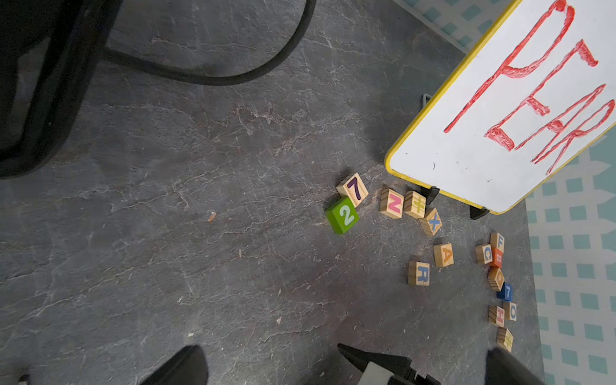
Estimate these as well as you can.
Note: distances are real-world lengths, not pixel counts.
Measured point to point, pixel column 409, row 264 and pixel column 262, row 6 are 34.4 centimetres apart.
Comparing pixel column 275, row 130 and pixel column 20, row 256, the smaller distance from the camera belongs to pixel column 20, row 256.
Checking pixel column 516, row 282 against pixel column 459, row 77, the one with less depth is pixel column 459, row 77.
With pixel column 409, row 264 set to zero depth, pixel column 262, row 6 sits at -6.4 centimetres.
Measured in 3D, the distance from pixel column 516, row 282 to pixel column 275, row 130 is 59.5 centimetres.
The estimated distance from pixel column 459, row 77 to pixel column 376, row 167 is 14.1 centimetres.
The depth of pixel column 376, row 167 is 38.3 centimetres.
